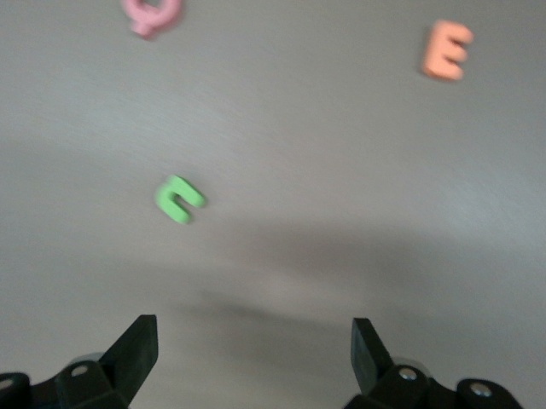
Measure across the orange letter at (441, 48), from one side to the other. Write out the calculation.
True size ≈ 2.4 cm
Opposite edges: (428, 45), (465, 55)
Size in the image = sqrt((465 - 428)^2 + (55 - 45)^2) = 38 px
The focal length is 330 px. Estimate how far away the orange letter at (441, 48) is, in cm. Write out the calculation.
Distance from the camera = focal length * true size / size in the image = 330 * 2.4 / 38 = 20.8 cm
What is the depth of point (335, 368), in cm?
22.5
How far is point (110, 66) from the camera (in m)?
0.209
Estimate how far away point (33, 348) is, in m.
0.222
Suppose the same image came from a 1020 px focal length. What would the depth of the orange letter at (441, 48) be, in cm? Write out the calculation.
Distance from the camera = focal length * true size / size in the image = 1020 * 2.4 / 38 = 64.4 cm
